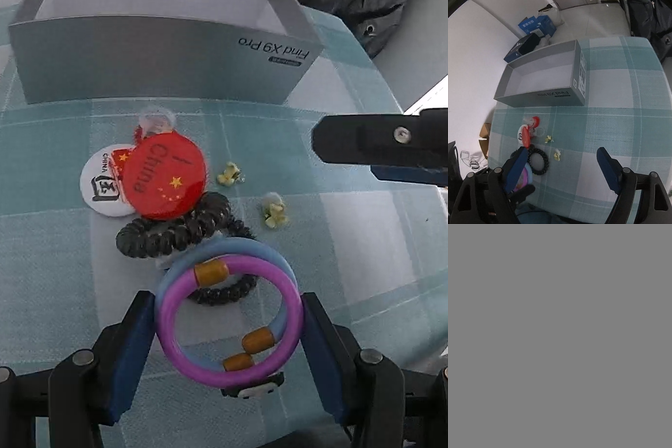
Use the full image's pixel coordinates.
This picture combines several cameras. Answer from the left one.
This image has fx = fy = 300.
### Tell me the width of the red round badge located at (x=164, y=175) in the real world. (Unit: cm) Answer in a sentence.
In reality, the red round badge located at (x=164, y=175) is 4.1 cm wide.

### Measure the open grey phone box located at (x=163, y=56) to the white round badge located at (x=102, y=186), straight line. (Unit: cm) Answer in a sentence.
The open grey phone box located at (x=163, y=56) and the white round badge located at (x=102, y=186) are 7.9 cm apart.

### Which of the red round badge located at (x=164, y=175) and the teal checked tablecloth located at (x=362, y=245) is at the front, depth-wise? Answer in a sentence.
Measured from the camera, the closer of the red round badge located at (x=164, y=175) and the teal checked tablecloth located at (x=362, y=245) is the red round badge.

